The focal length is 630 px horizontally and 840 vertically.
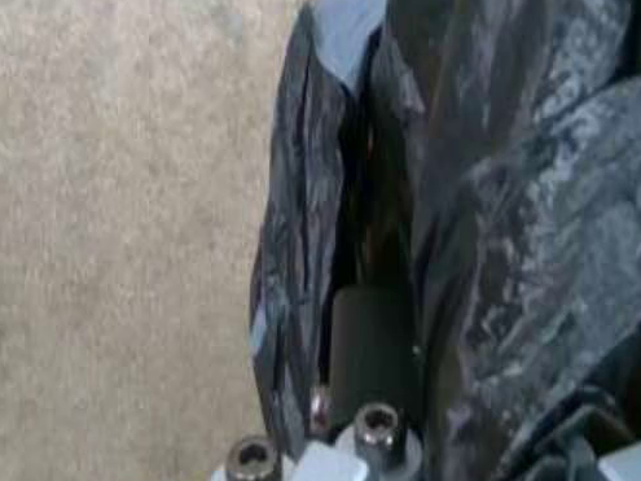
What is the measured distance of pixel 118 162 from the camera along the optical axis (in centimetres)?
42.5

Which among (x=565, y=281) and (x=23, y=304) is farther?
(x=23, y=304)

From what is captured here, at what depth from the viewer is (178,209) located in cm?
42.9

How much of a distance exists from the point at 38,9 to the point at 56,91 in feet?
0.15

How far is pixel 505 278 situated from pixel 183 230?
0.35 meters

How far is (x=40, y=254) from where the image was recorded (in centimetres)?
39.6

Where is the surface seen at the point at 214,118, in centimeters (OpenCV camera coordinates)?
(-7.3, -6.4, 45.3)

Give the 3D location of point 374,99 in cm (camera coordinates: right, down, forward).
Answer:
(1.1, -2.1, 12.9)

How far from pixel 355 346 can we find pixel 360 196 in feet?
0.09

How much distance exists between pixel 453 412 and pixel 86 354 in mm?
338

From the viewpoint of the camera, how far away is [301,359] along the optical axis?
0.454 feet

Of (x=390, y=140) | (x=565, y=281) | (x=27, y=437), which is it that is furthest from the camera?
(x=27, y=437)

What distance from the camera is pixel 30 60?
0.43 m

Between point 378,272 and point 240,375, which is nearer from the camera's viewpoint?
point 378,272

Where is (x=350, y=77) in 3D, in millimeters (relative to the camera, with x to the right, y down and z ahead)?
(7, -25, 132)

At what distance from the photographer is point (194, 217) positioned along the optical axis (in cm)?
43.0

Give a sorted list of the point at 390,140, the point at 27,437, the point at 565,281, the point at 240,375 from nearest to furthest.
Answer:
1. the point at 565,281
2. the point at 390,140
3. the point at 27,437
4. the point at 240,375

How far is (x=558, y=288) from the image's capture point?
0.293ft

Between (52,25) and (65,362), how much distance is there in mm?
172

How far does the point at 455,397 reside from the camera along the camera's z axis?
0.301 ft

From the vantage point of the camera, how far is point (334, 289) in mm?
131

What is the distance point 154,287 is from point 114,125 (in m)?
0.09

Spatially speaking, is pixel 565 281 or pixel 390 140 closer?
pixel 565 281
